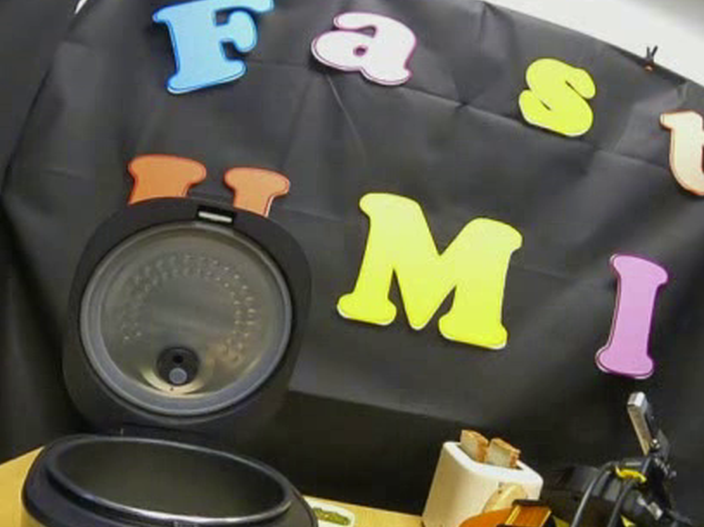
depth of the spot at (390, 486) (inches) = 38
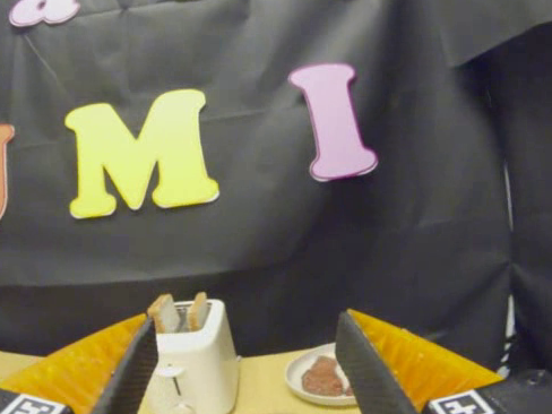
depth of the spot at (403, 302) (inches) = 34
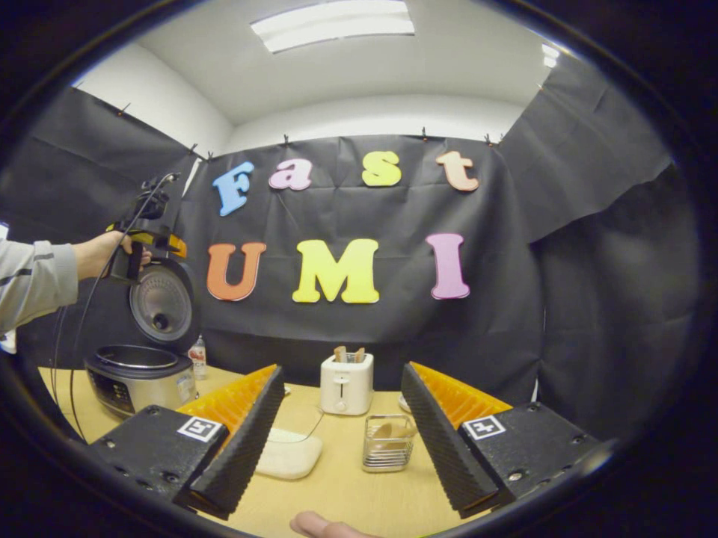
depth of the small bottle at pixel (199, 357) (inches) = 25
